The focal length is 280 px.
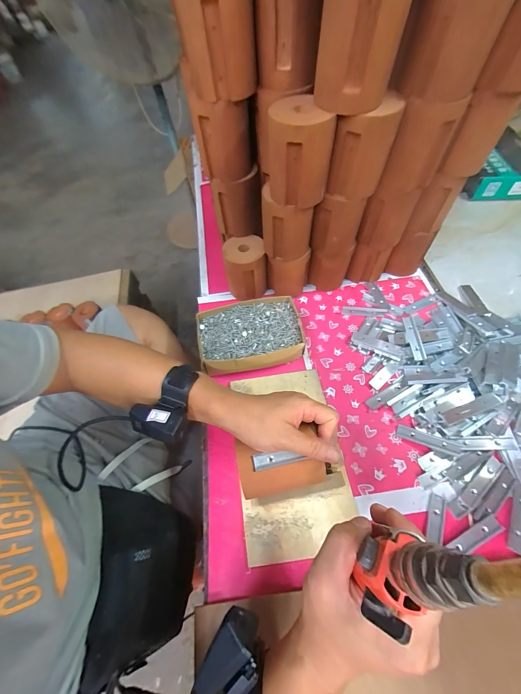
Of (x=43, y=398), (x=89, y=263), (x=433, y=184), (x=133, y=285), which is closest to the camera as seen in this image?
(x=433, y=184)

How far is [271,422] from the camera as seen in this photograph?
309 mm

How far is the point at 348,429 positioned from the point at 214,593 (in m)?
0.265

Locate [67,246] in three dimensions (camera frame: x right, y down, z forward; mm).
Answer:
(-1138, -595, 1633)

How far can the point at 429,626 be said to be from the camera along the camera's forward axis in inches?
7.03

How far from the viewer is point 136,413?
32.0 centimetres

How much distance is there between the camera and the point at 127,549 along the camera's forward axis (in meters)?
0.367

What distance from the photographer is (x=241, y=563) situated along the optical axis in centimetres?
33.9

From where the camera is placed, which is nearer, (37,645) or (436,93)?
(37,645)

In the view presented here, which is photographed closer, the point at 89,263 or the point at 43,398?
the point at 43,398

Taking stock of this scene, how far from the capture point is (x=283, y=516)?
0.359 m

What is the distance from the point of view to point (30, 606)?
0.735 feet

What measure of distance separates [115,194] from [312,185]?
6.652ft

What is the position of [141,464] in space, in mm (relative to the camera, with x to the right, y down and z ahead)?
(-207, 204, 483)

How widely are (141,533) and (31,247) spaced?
6.097 feet

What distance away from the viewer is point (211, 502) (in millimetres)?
377

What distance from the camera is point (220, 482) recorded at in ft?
1.273

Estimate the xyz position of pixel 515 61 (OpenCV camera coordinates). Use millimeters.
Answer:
(269, -301, 292)

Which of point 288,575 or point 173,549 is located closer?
point 288,575

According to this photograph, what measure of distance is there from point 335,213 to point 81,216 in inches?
78.72

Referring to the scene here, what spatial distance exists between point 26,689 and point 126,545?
0.563 ft

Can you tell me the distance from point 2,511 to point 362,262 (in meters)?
0.587

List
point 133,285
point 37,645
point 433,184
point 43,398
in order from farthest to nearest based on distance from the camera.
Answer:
1. point 133,285
2. point 43,398
3. point 433,184
4. point 37,645
